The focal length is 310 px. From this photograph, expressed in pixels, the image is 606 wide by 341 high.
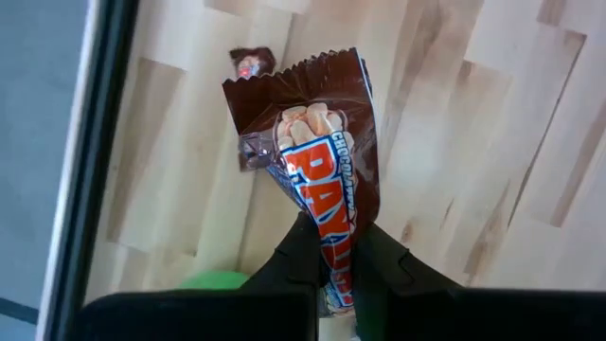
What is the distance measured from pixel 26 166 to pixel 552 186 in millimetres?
1560

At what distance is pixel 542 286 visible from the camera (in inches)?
10.85

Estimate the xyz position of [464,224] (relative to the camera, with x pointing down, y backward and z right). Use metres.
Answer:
(0.045, -0.270, 0.141)

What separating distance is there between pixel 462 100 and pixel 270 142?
0.740 feet

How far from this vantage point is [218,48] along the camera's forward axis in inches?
10.12

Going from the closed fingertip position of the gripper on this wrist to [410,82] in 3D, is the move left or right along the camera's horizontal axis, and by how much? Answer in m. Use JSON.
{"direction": "right", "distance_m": 0.077}

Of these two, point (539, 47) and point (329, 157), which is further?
point (539, 47)

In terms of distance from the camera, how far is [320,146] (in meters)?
0.083

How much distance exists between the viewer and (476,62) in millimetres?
249

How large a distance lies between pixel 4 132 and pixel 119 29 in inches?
52.44

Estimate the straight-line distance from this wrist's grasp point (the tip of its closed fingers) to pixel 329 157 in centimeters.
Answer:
3.5

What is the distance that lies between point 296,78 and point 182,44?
0.702 ft

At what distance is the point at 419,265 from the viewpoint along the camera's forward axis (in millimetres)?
69

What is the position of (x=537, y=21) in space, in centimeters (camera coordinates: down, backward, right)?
(-12.1, -24.2, 18.5)

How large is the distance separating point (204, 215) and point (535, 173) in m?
0.292

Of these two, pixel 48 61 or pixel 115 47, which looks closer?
pixel 115 47

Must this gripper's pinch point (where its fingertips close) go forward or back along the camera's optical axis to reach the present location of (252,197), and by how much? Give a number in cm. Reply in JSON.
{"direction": "forward", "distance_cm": 16.6}

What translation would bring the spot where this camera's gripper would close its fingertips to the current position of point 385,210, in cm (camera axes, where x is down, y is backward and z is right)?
(1.4, -16.2, 6.1)

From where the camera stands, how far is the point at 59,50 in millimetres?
1081

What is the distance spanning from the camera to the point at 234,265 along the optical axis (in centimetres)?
28.6

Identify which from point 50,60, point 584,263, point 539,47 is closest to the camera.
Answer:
point 539,47

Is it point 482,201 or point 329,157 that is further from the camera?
point 482,201

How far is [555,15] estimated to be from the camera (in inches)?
9.50

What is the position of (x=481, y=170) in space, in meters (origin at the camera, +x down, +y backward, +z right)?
(-0.003, -0.262, 0.151)

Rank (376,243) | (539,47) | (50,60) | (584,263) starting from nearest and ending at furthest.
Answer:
(376,243), (539,47), (584,263), (50,60)

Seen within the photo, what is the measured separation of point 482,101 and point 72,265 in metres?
0.392

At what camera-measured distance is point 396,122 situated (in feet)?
0.852
